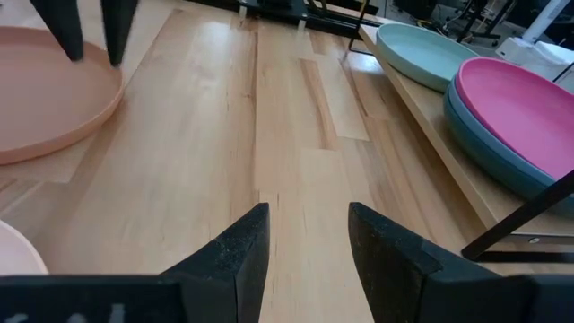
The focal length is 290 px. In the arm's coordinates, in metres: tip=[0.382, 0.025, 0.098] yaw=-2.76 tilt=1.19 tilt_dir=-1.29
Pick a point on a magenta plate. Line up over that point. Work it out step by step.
Magenta plate: at (526, 99)
Spot straight below the gripper: (261, 317)
Offset right in the picture: about 0.291 m
Offset up in the picture: about 0.238 m
Picture right, in the arm's axes = (cos(yaw), sin(yaw)) = (cos(-2.76), sin(-2.76)) = (-0.928, -0.372)
Picture up, in the arm's axes = (-sin(yaw), cos(yaw)) = (0.372, -0.928)
Move = offset right * picture right + offset up * picture up = 0.291 * (-0.928, -0.372) + 0.238 * (0.372, -0.928) = (-0.182, -0.329) m
Target = tip + move = (0.382, 0.025) + (-0.182, -0.329) = (0.200, -0.304) m
Length of the move = sqrt((-0.182)^2 + (-0.329)^2) = 0.376 m
Lined up to begin with (within 0.02 m)? 0.376 >= 0.02, so no
